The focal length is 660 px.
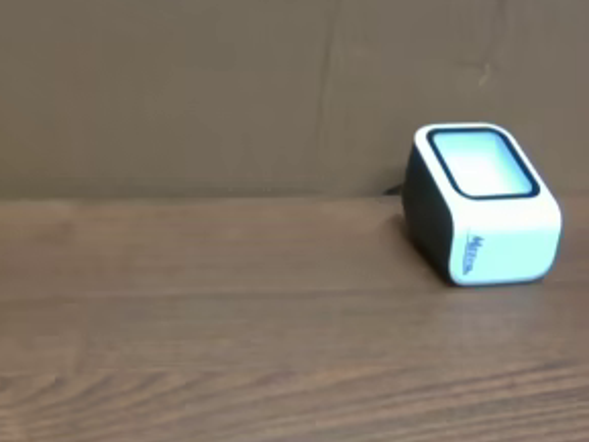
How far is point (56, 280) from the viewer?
0.486 metres

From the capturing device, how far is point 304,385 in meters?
0.415

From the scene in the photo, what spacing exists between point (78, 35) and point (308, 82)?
0.670ft

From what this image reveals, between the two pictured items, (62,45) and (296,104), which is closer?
(62,45)

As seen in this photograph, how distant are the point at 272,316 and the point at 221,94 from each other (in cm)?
22.4

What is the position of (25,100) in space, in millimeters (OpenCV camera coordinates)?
(-235, -106, 561)

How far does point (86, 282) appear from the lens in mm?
488

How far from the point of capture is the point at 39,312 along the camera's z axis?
448mm

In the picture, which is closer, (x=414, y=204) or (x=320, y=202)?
(x=414, y=204)

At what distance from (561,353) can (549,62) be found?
295 millimetres

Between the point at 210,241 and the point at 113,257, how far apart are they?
0.085m

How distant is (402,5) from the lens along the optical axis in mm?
598

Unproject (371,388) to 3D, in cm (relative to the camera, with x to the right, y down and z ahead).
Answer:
(4.7, 10.5, 42.1)

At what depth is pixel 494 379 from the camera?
44.2cm

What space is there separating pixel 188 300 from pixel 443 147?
241 millimetres

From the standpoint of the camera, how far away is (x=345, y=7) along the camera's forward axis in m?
0.588

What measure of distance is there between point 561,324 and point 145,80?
0.384 m

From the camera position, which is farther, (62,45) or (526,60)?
(526,60)

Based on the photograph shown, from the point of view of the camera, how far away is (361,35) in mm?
602

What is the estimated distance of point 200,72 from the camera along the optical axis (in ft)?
1.918

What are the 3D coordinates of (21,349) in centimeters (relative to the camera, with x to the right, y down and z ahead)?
(-17.9, 8.4, 41.0)

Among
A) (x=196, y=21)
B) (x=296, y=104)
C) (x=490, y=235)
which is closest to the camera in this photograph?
(x=490, y=235)

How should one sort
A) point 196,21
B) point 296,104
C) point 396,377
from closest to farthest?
point 396,377 < point 196,21 < point 296,104
